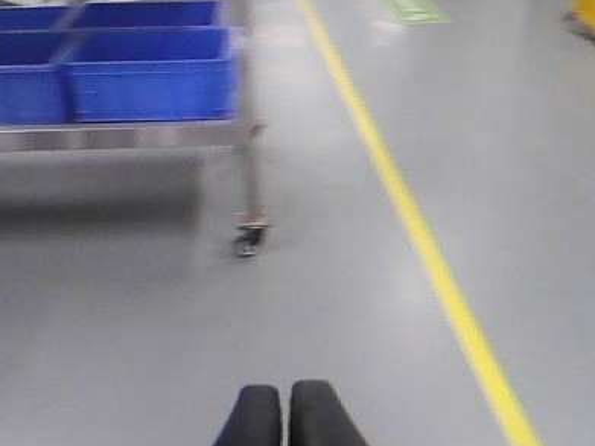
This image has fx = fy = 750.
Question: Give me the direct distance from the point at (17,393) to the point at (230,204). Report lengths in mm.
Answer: Estimated: 841 millimeters.

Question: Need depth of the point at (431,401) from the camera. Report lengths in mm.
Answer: That's 1397 millimeters.

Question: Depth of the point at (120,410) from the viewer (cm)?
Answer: Roughly 136.5 centimeters from the viewpoint.

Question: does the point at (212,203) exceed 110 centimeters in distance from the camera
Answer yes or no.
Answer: yes

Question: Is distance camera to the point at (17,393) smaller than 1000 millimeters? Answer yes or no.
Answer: no

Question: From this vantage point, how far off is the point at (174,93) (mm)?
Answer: Close to 1977 millimeters.

